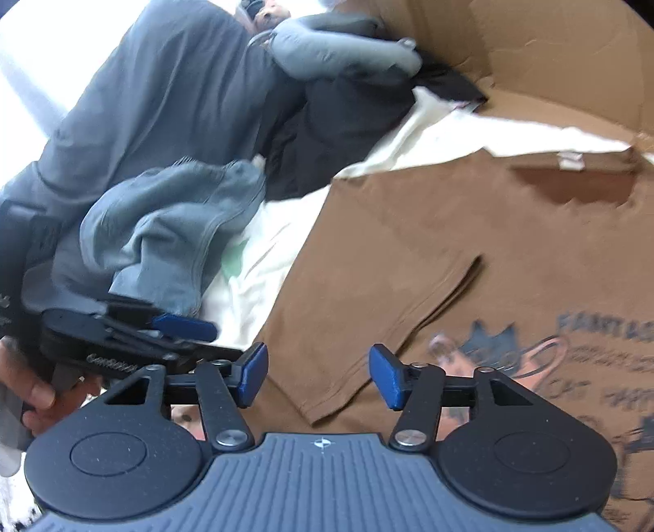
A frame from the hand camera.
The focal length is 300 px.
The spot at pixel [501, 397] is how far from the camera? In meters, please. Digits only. 0.074
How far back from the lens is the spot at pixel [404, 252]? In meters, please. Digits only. 0.264
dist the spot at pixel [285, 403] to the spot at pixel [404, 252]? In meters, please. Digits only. 0.164
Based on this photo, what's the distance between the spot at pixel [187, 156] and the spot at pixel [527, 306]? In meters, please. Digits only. 0.561
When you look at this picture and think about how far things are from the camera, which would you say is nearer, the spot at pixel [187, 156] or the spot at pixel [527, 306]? spot at pixel [527, 306]
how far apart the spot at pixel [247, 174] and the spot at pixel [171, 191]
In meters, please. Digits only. 0.120
